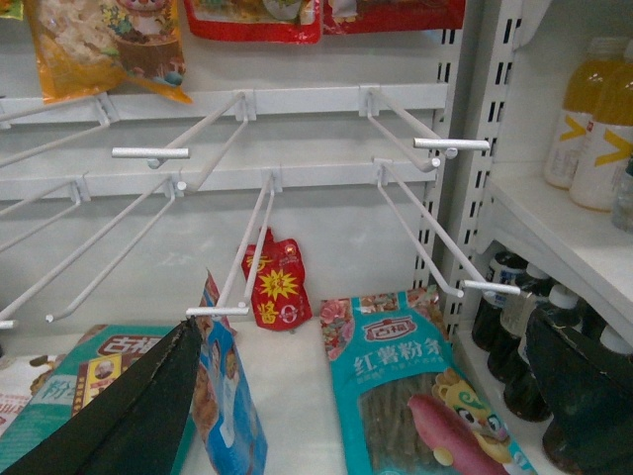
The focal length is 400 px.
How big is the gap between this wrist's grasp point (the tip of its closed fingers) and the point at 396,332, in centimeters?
50.0

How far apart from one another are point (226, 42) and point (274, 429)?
18.56 inches

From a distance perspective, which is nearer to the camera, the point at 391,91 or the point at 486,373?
the point at 391,91

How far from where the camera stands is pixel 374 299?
662 mm

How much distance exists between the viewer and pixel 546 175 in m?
0.559

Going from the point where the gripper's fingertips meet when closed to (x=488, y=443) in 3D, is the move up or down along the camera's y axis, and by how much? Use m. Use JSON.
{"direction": "down", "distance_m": 0.193}

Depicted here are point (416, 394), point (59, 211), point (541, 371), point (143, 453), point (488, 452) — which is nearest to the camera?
point (143, 453)

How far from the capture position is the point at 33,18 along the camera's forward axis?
39.9cm

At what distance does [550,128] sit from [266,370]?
534 millimetres

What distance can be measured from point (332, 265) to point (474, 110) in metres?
0.308

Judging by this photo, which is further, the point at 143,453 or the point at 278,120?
the point at 278,120

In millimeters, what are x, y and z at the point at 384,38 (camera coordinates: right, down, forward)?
(70, -256, 478)

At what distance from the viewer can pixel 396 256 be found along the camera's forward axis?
64.7 cm

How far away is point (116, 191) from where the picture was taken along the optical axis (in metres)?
0.517

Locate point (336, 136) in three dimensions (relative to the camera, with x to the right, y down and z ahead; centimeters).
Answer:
(1.4, -15.0, 52.7)

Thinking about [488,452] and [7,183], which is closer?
[488,452]

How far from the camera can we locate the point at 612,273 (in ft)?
1.182

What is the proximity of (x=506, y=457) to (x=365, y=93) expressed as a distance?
0.444 metres

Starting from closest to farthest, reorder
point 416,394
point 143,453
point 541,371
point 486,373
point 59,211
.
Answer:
point 143,453, point 541,371, point 416,394, point 59,211, point 486,373

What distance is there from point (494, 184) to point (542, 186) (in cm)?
6.3

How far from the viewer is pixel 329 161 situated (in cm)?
54.3

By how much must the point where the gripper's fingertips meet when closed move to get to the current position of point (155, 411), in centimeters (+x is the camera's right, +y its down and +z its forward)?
(-4.2, 0.9, -2.4)

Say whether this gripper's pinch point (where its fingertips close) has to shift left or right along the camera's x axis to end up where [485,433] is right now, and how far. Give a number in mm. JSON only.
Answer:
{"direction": "right", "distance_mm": 170}

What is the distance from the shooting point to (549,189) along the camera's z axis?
0.541 meters

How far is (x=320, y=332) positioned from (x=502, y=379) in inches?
11.46

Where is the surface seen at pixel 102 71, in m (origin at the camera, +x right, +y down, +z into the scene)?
(-0.242, -0.192, 0.424)

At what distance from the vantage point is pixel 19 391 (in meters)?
0.552
